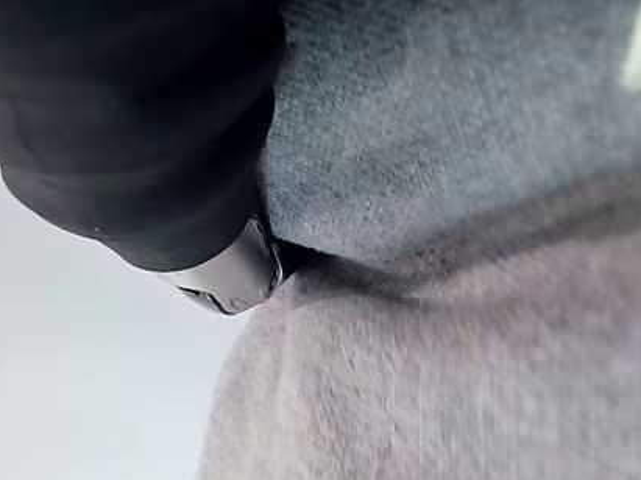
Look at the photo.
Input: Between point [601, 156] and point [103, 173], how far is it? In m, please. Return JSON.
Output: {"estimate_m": 0.059}
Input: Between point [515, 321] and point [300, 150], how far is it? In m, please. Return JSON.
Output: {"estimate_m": 0.037}
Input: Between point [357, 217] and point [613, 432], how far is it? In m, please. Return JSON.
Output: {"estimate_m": 0.040}
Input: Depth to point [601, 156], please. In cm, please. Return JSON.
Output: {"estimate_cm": 5.6}
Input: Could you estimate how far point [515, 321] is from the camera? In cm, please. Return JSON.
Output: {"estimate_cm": 6.2}
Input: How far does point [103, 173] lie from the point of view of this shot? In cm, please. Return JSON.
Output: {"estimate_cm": 5.5}
